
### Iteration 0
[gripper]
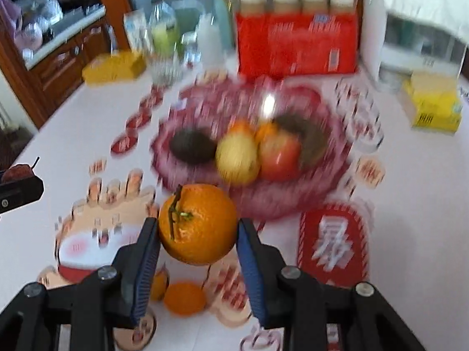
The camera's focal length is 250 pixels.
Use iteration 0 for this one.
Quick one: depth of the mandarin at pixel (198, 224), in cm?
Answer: 10.3cm

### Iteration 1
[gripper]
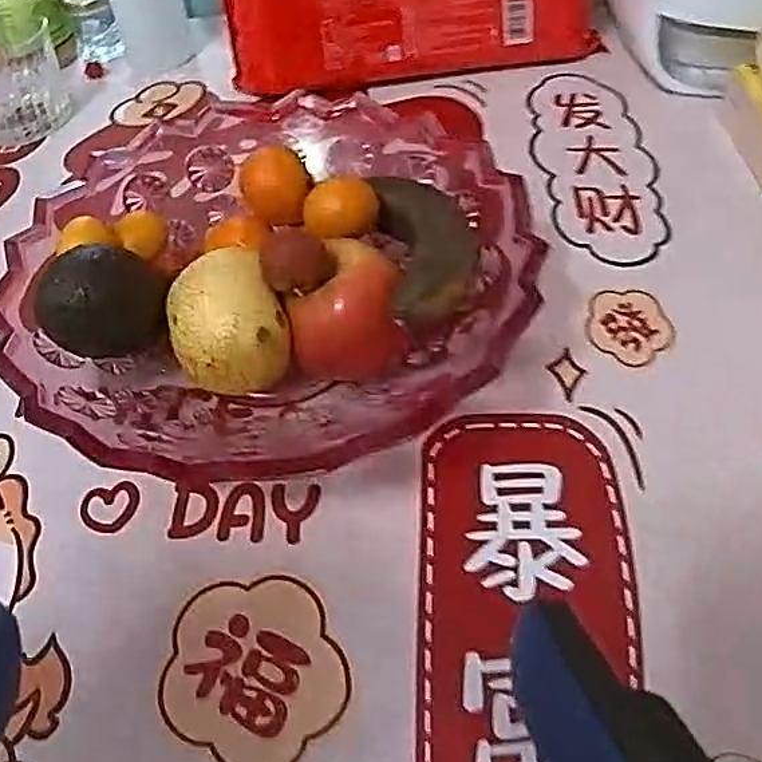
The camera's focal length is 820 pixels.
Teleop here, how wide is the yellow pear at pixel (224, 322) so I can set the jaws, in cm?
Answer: 5.7cm
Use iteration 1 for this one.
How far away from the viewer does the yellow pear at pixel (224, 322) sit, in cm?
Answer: 37.2cm
